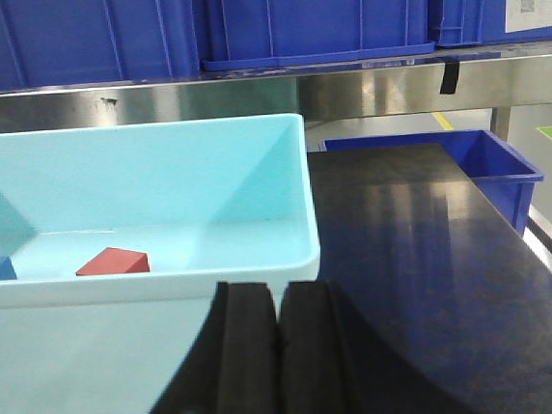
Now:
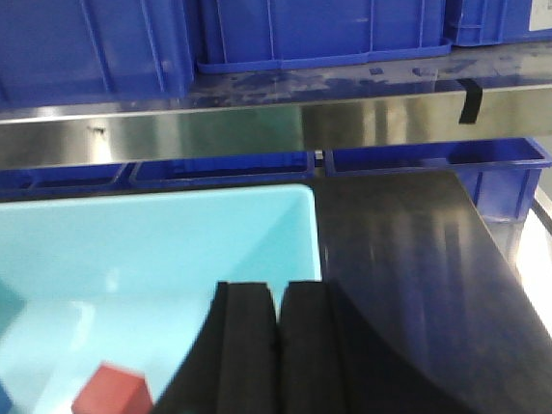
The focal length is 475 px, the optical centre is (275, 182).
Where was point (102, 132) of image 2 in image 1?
[115, 103]
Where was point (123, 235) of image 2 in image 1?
[130, 162]
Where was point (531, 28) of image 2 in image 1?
[507, 30]
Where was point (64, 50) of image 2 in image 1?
[84, 36]
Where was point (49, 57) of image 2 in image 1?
[71, 42]
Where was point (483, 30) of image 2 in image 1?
[463, 31]
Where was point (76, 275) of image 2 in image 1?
[85, 204]
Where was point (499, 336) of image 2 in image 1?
[478, 245]
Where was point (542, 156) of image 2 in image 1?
[533, 171]
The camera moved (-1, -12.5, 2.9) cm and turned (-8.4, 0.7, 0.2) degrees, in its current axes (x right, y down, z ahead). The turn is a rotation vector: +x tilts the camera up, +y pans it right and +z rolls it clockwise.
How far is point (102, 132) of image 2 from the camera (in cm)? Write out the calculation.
Same point in image 1: (115, 103)
Lens distortion: small
With the camera's turn undone = (115, 103) rotated by (8.4, -0.7, -0.2) degrees = (102, 29)
Shift in y = 29 - 132 = -103 px
Pixels from centre = 29 - 182 = -153 px
Depth = (focal length × move down - pixels from centre × move ahead) / shift = (475 × (-12.5) - (-153) × 2.9) / (-103) = (-5937.5 - (-443.7)) / (-103) = -5493.8 / (-103) = 53.3 cm
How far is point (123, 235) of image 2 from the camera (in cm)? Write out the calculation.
Same point in image 1: (130, 162)
Lens distortion: small
With the camera's turn undone = (130, 162) rotated by (8.4, -0.7, -0.2) degrees = (121, 92)
Shift in y = 92 - 235 = -143 px
Pixels from centre = 92 - 182 = -90 px
Depth = (focal length × move down - pixels from centre × move ahead) / shift = (475 × (-12.5) - (-90) × 2.9) / (-143) = (-5937.5 - (-261)) / (-143) = -5676.5 / (-143) = 39.7 cm
